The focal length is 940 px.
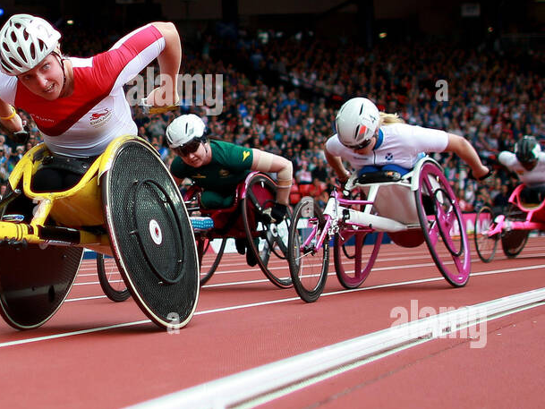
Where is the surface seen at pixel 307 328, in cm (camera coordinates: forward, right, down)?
(529, 19, 68)

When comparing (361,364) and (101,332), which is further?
(101,332)

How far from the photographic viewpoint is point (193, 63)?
87.9 ft

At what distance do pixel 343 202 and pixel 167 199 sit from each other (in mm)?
2685

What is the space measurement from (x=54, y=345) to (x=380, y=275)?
5795 mm

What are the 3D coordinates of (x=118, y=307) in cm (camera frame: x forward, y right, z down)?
(680, -111, 74)

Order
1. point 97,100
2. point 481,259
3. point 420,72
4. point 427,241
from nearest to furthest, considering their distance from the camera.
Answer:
point 97,100, point 427,241, point 481,259, point 420,72

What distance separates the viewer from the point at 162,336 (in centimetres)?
495

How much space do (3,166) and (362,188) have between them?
32.6ft

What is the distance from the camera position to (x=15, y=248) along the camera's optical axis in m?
5.09

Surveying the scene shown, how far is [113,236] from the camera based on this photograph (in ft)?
14.6

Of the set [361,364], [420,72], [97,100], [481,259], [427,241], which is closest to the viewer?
[361,364]

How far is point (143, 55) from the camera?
15.7 feet

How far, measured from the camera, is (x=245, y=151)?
8212 millimetres

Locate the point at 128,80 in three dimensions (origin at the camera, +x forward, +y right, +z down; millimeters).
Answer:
(4829, -746, -640)

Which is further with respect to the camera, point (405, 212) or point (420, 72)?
point (420, 72)

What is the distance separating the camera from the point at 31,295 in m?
5.32

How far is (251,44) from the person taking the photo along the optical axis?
3001cm

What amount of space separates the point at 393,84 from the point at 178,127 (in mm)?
21082

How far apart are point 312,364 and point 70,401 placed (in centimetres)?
111

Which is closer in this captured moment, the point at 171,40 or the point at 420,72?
the point at 171,40

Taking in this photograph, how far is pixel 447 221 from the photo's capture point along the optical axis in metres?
8.39

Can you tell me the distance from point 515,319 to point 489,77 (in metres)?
25.0
